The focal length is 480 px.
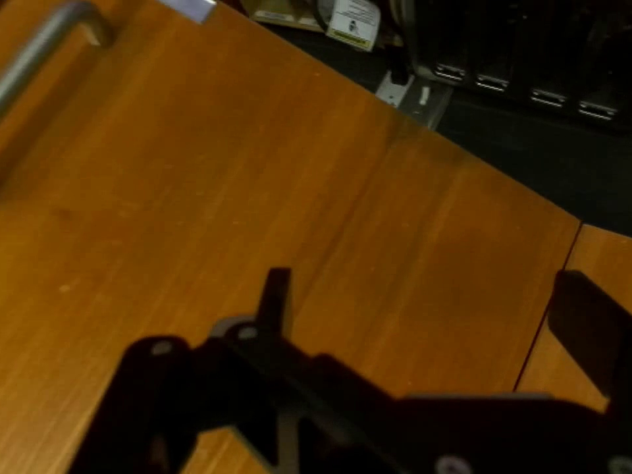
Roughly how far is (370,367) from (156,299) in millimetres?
101

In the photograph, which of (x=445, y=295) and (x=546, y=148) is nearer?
(x=445, y=295)

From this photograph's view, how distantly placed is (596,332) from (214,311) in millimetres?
152

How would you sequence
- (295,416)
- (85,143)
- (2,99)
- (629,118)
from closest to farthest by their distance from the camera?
(295,416)
(2,99)
(85,143)
(629,118)

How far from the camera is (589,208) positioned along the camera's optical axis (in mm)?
589

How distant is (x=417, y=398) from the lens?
8.6 centimetres

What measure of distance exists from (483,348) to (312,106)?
14.5 cm

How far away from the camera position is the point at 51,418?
20.7 cm

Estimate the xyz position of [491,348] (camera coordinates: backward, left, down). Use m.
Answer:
(-0.232, -0.085, 0.054)

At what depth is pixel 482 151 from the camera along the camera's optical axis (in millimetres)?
663

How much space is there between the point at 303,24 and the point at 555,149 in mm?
463

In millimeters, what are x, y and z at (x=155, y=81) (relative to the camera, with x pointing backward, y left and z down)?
(-235, 77, -74)

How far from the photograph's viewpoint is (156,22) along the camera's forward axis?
9.41 inches

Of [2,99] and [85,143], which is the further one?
[85,143]

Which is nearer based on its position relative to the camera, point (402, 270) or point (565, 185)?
point (402, 270)

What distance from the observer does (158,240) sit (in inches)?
8.78

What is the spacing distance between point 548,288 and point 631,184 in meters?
0.445

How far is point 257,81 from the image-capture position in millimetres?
239

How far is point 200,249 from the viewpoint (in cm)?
22.3

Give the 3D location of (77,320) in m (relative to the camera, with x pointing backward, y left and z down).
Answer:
(-0.214, 0.104, 0.037)

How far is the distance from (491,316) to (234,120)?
158 millimetres

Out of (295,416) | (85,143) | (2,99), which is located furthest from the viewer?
(85,143)

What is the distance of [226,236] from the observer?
0.225 m
